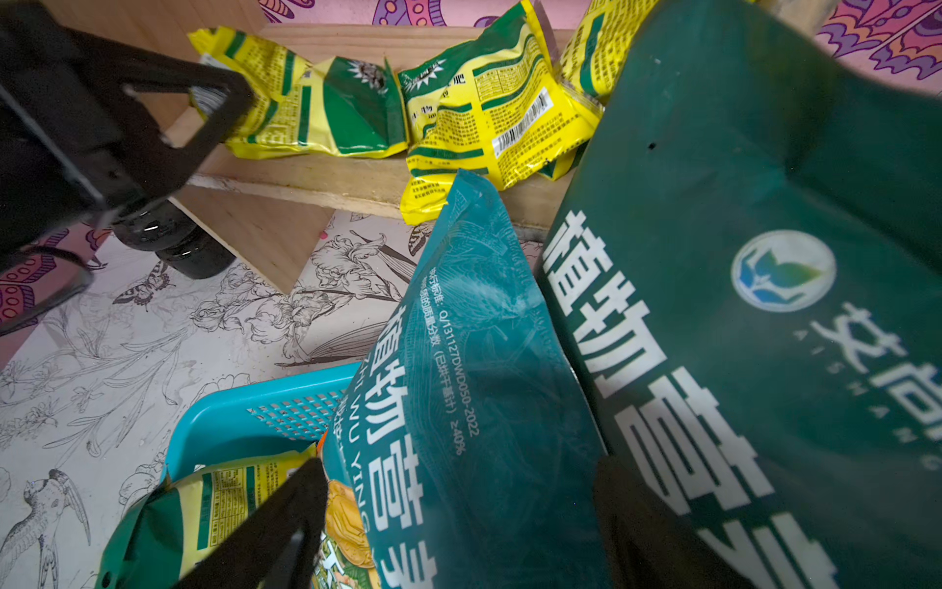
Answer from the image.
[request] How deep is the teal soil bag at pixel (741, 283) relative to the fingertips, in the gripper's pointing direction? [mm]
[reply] About 19 millimetres.
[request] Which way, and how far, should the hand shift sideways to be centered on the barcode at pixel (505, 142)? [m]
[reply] 0.022 metres right or so.
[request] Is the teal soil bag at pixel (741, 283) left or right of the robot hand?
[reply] Right, as far as I can tell.
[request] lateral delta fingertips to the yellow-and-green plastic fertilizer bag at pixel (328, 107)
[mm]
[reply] 87 millimetres left or so.
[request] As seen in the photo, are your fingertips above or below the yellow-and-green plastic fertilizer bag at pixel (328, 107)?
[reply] The fingertips appear below the yellow-and-green plastic fertilizer bag at pixel (328, 107) in the photo.
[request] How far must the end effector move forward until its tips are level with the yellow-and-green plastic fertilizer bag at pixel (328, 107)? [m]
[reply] About 0.172 metres, forward only.
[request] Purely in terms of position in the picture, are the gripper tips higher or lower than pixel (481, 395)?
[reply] The gripper tips are lower in the picture.
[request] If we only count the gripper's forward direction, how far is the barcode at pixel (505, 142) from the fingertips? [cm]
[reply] That'd be 13.3 centimetres.
